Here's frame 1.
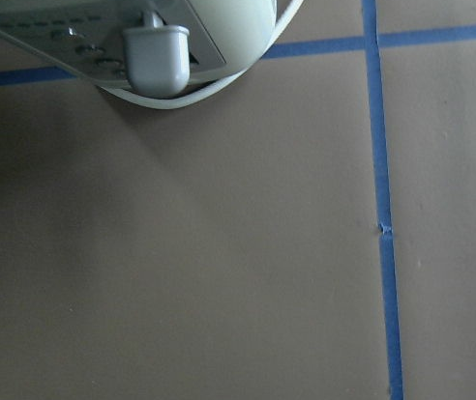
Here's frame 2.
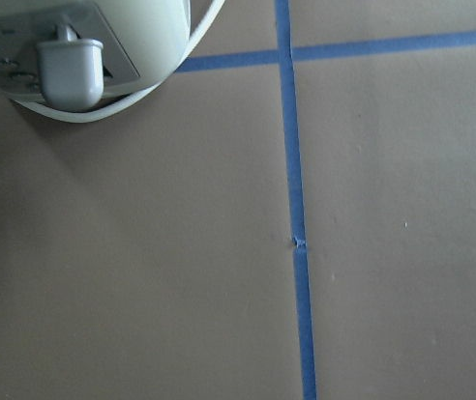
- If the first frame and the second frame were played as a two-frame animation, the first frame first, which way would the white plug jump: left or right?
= left
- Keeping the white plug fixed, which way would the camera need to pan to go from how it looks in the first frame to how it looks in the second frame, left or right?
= right
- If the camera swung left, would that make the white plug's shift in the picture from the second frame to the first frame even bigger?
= yes
